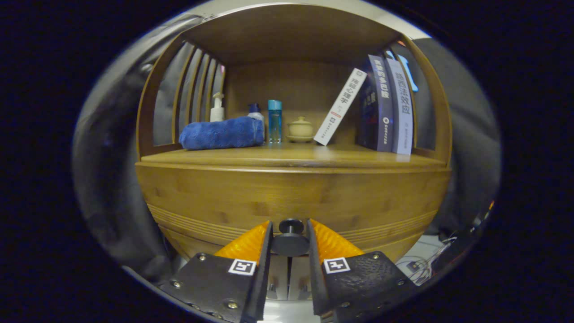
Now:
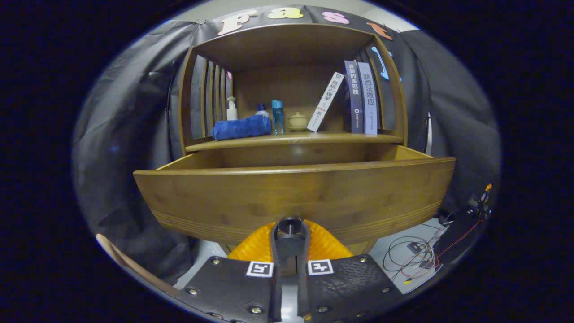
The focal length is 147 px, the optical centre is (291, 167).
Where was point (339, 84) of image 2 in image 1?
[360, 83]
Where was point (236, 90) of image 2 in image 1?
[228, 87]
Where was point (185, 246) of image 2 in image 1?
[164, 258]
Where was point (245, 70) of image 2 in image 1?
[241, 63]
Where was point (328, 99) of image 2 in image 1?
[345, 102]
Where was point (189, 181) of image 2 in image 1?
moved
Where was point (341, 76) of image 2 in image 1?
[363, 74]
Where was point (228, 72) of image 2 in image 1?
[220, 65]
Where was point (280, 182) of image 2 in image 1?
moved
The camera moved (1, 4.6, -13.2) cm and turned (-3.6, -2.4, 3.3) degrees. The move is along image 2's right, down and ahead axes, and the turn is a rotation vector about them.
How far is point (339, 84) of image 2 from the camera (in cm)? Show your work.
Same point in image 1: (360, 83)
Lens distortion: too large to triangulate
Depth ≈ 37.4 cm
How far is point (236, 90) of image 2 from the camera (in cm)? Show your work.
Same point in image 1: (228, 87)
Lens distortion: too large to triangulate
Depth ≈ 55.7 cm
